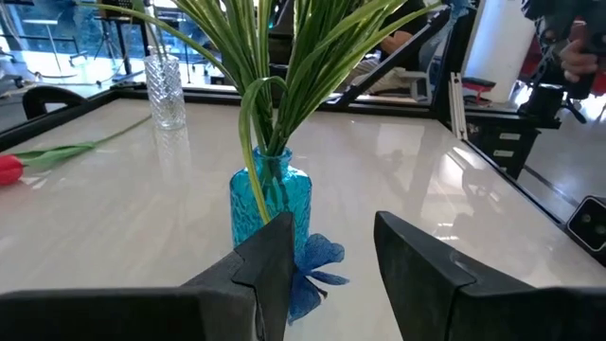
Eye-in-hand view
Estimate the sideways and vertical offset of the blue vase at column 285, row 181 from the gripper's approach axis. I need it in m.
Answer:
left 0.026 m, down 0.029 m
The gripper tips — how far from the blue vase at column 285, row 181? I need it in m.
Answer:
~0.126 m
